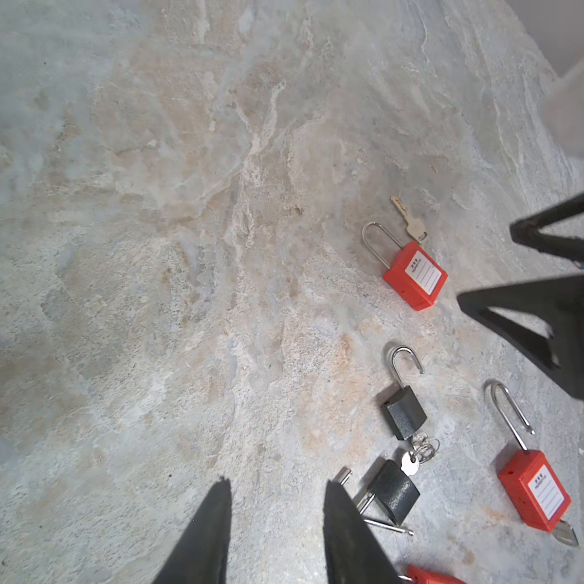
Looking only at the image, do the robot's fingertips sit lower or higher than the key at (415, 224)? The robot's fingertips are lower in the image.
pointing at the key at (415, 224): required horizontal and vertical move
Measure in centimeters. Just 14.3 centimetres right and 1.3 centimetres up.
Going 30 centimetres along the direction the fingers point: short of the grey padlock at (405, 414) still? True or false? False.
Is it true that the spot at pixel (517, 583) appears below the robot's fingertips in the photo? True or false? True.
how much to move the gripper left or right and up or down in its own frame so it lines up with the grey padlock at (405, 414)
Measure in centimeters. It's 10.4 centimetres right and 9.8 centimetres down.
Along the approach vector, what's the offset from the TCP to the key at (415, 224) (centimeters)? Still 26.4 centimetres.
